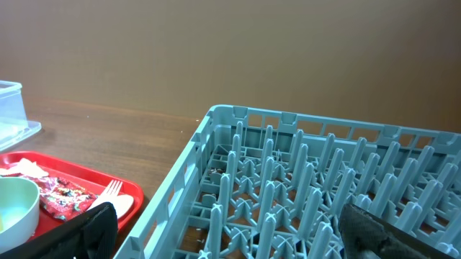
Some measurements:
Q1. How big is the sideways gap from the hand to the red serving tray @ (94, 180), and which way? Reply in plain English.
A1. Approximately 219 millimeters left.

Q2. I want to know how far the red serving tray is from the camera. Reply in plain English.
A2. Maybe 376 millimeters.

